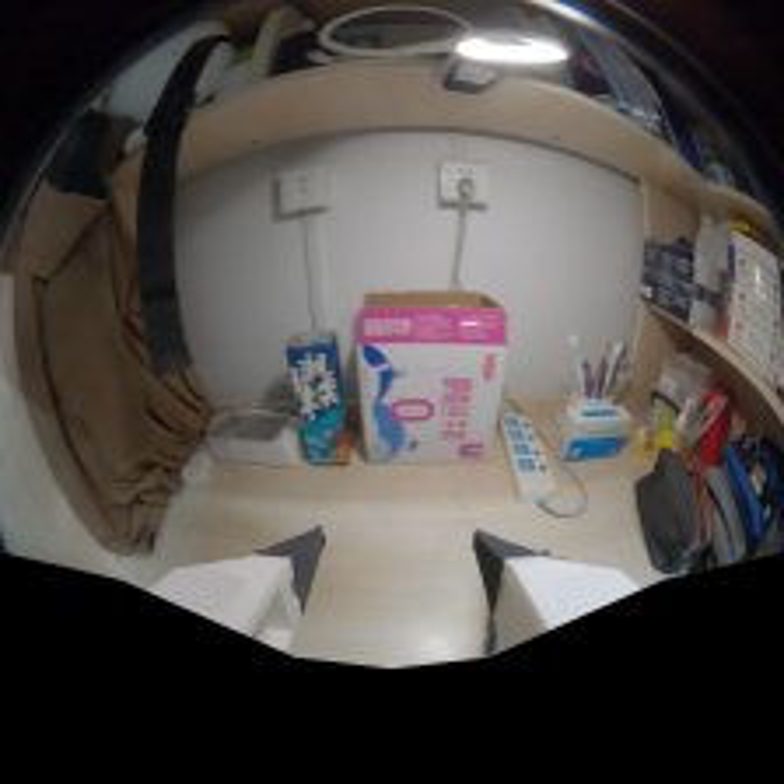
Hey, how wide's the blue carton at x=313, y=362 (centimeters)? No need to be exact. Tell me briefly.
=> The blue carton at x=313, y=362 has a width of 8 cm.
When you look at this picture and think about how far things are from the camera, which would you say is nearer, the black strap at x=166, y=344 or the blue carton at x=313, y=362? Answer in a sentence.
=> Of the black strap at x=166, y=344 and the blue carton at x=313, y=362, nearest the camera position is the black strap.
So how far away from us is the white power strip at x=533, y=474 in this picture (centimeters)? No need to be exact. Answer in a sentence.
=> From the lens, the white power strip at x=533, y=474 is about 46 cm away.
